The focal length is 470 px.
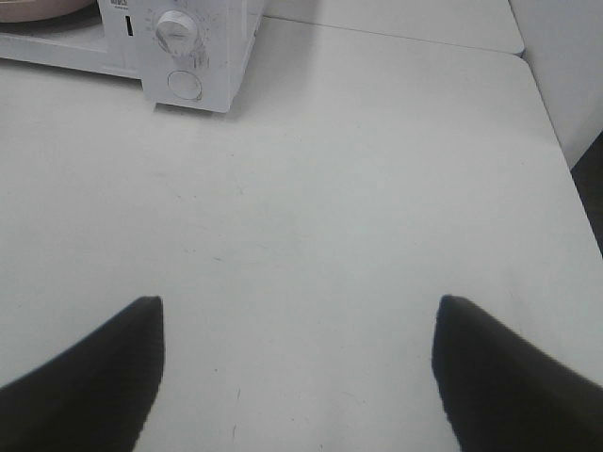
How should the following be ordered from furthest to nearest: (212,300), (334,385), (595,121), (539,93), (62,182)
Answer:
(539,93) → (595,121) → (62,182) → (212,300) → (334,385)

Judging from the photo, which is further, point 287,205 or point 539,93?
point 539,93

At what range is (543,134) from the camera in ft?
1.90

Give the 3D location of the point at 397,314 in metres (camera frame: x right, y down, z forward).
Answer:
(0.081, 0.090, 0.401)

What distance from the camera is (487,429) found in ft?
0.31

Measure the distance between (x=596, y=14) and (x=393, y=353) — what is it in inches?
17.51

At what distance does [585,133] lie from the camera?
1.800 ft

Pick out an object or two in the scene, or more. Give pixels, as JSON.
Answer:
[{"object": "pink dish", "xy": [38, 10]}]

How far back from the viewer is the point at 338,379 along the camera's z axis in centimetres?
36.0

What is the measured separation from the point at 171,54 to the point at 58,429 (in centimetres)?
44.9

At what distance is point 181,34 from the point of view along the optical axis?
43.1 centimetres

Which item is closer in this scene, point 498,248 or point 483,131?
point 498,248

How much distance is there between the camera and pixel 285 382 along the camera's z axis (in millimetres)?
354

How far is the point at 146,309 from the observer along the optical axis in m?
0.11

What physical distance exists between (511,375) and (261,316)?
31.4 centimetres

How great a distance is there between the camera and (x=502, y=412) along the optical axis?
0.290 feet

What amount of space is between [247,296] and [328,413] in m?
0.11

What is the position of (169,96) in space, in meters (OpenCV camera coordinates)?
(-0.142, -0.120, 0.508)
